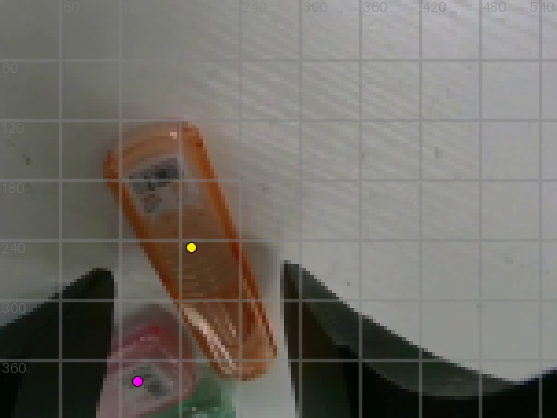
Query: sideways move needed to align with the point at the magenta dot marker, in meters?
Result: left: 0.019
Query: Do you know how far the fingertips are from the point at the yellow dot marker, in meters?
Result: 0.011
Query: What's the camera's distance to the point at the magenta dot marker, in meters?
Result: 0.160
